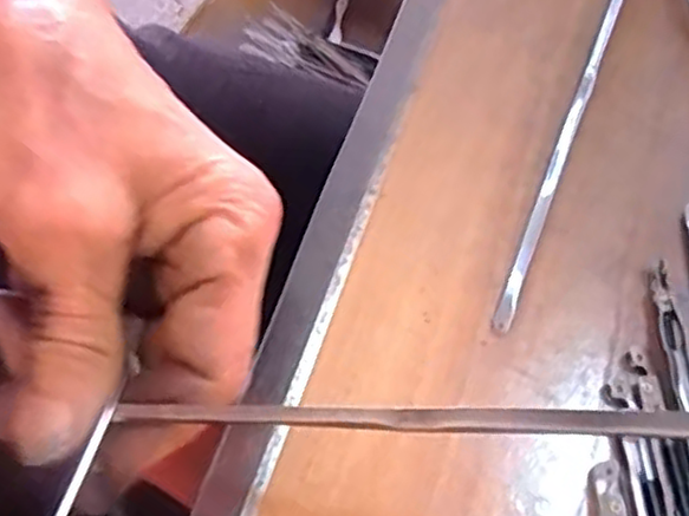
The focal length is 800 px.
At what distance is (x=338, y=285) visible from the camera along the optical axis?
0.807 ft

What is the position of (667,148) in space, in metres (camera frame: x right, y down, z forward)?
(0.106, -0.036, 0.260)

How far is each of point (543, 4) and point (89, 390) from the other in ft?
0.67

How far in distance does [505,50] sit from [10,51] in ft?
0.54

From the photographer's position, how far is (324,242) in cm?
25.3

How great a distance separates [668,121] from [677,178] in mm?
22

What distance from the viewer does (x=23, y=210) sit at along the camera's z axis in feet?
0.59

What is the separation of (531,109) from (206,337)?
0.463 ft

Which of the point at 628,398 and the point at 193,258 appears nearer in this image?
the point at 193,258

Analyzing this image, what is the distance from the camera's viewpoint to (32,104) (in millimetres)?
185

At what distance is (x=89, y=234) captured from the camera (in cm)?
18.3

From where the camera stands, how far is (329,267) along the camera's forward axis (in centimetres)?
24.8

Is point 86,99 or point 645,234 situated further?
point 645,234

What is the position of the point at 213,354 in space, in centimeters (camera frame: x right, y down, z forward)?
(-3.1, 2.3, 19.3)

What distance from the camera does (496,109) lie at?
270 millimetres

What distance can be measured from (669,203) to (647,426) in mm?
129

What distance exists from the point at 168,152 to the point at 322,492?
10.1cm

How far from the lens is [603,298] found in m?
0.24

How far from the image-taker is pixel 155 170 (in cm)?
18.9

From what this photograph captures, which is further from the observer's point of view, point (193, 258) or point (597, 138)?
point (597, 138)

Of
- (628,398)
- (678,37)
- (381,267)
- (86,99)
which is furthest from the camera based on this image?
(678,37)

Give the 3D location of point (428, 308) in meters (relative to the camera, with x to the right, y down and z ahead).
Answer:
(0.025, 0.015, 0.242)

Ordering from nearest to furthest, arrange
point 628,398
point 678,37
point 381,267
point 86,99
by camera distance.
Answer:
point 86,99 < point 628,398 < point 381,267 < point 678,37
